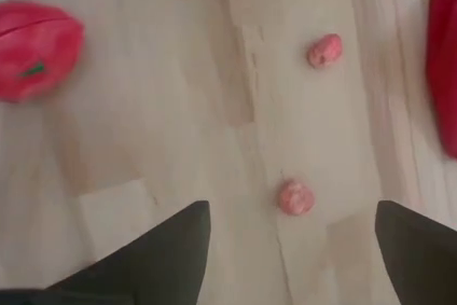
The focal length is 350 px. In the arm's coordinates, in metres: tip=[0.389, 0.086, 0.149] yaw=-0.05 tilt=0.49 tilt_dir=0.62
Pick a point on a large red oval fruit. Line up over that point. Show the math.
Large red oval fruit: at (11, 46)
Spot straight below the gripper: (194, 164)
Gap right in the picture ≈ -0.100 m
Gap up in the picture ≈ 0.066 m
Picture right, in the arm's axes = (cos(yaw), sin(yaw)) = (cos(-0.05), sin(-0.05)) = (0.999, -0.050)
Picture up, in the arm's axes = (-sin(yaw), cos(yaw)) = (0.050, 0.999)
Move = gap right · picture right + gap up · picture up = -0.100 · (0.999, -0.050) + 0.066 · (0.050, 0.999) = (-0.097, 0.071) m
New position = tip + move = (0.389, 0.086) + (-0.097, 0.071) = (0.292, 0.157) m
Length of the move = √((-0.097)² + 0.071²) = 0.120 m
Lined up before moving (within 0.02 m)? 0.120 ≥ 0.02, so no
